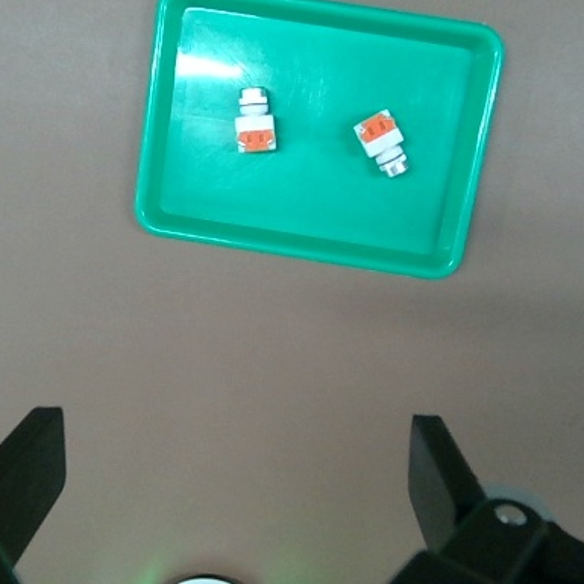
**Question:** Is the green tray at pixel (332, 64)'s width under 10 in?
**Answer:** No

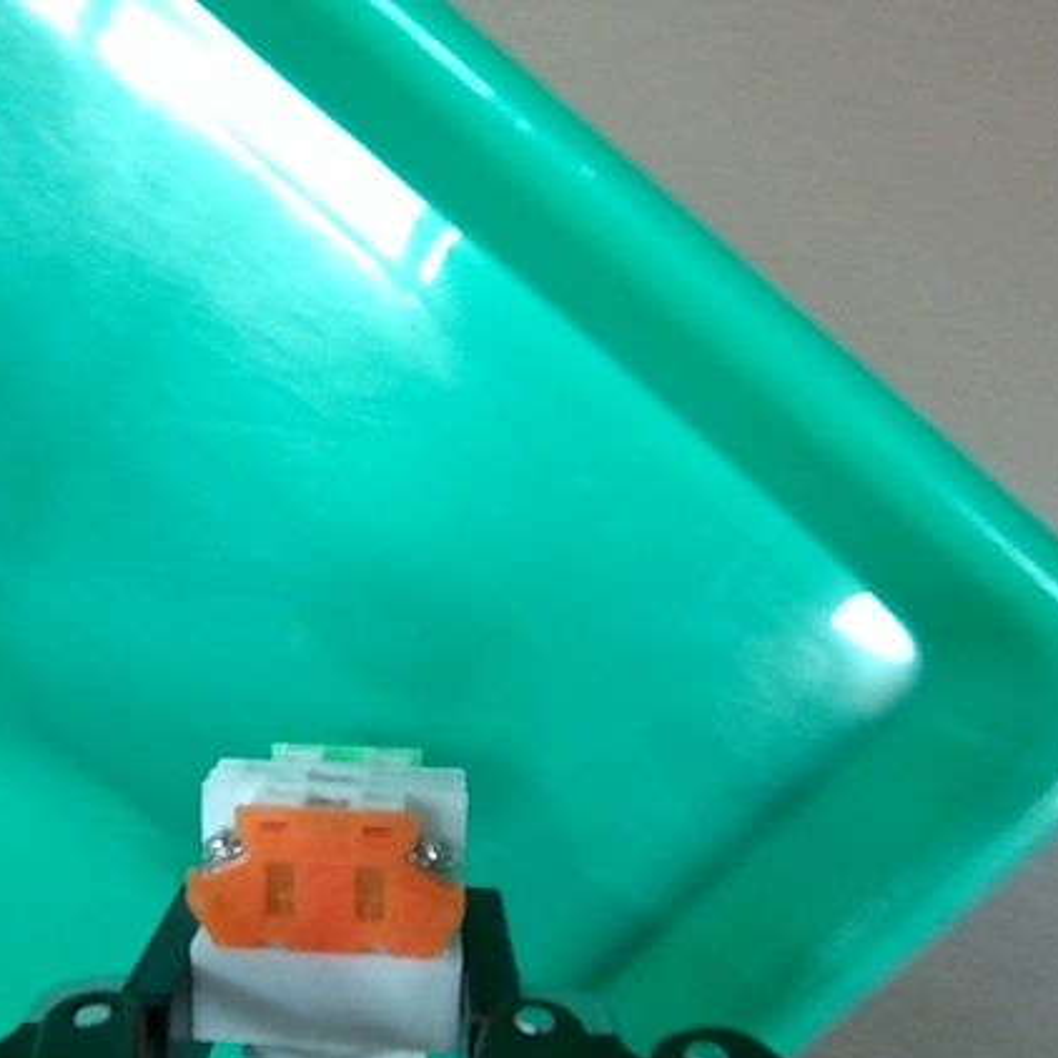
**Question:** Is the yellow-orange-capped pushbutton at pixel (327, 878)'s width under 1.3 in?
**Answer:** Yes

